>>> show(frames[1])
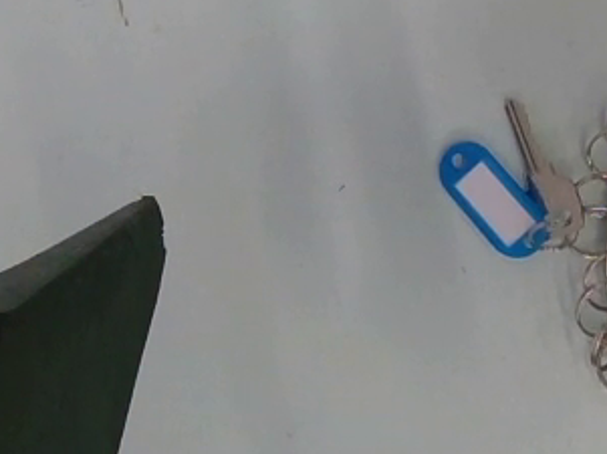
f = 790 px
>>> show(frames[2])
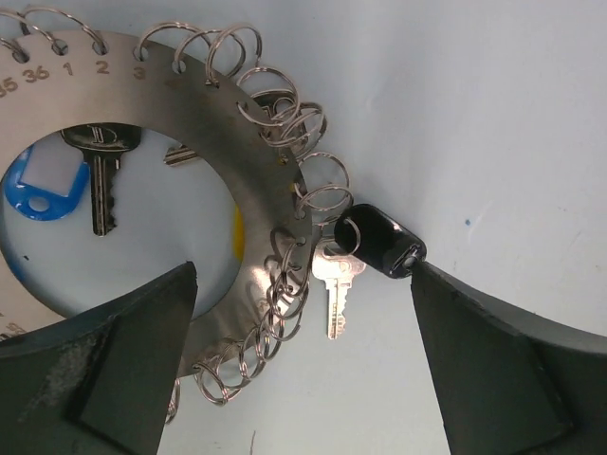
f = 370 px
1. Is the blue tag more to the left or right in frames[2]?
left
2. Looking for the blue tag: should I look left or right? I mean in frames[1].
right
